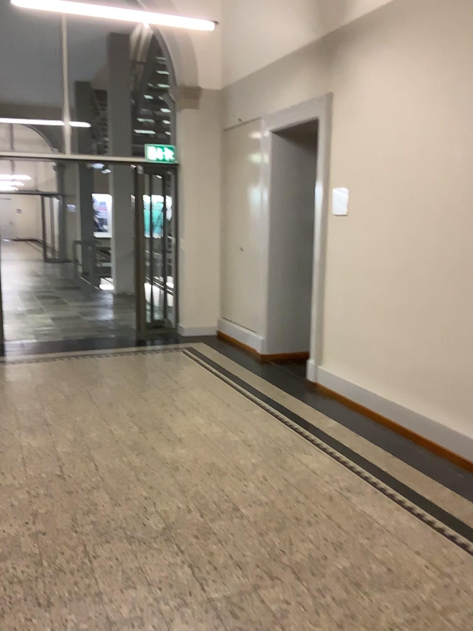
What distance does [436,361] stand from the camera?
164 inches

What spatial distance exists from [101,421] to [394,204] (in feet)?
8.70

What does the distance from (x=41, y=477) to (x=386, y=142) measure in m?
3.25

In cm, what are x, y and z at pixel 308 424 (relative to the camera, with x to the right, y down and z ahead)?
(54, 80, 468)

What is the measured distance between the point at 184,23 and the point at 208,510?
142 inches

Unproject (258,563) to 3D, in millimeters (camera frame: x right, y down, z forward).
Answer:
(97, 1098, 2803)

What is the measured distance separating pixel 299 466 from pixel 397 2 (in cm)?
322

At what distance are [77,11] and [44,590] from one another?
3755 mm

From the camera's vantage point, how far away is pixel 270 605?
2.50 m

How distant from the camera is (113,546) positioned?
115 inches

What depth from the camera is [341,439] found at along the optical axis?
4375 millimetres

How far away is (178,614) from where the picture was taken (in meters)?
2.44

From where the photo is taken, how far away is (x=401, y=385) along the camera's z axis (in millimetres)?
4552

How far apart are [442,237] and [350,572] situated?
2.23m

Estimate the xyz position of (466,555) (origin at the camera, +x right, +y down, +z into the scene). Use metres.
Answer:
(1.05, 1.10, 2.91)

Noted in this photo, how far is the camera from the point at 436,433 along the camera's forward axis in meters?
4.18

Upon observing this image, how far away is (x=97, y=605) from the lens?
2480 millimetres

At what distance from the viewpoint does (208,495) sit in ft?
11.4
